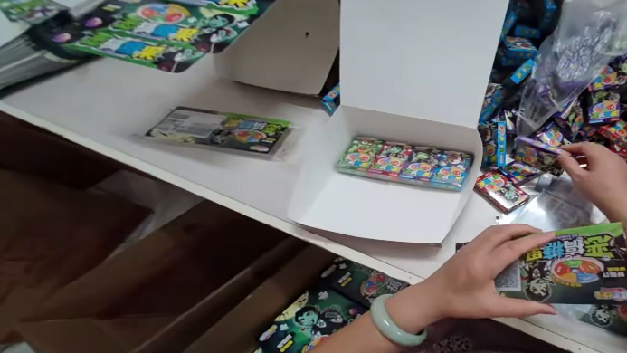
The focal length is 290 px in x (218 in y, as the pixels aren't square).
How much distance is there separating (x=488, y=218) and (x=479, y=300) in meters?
0.178

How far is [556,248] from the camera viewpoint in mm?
187

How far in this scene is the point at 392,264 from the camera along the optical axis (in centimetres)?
35.8

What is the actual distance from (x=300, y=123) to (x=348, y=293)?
0.494 meters

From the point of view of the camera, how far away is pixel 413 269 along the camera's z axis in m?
0.343

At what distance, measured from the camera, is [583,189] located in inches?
9.26

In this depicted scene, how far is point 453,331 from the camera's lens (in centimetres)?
35.4

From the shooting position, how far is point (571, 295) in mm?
159

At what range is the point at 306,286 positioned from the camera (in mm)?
768

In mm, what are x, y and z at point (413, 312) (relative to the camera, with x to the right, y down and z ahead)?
(72, 160, 243)

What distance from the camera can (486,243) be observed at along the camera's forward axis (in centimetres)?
21.7

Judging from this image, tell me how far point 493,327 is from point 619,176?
13.15 inches

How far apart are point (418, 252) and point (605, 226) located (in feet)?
0.749

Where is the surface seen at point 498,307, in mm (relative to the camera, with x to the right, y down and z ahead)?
(132, 143, 195)

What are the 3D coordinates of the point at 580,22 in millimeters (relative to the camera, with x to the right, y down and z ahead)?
(344, -304, 333)

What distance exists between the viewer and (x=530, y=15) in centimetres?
40.3
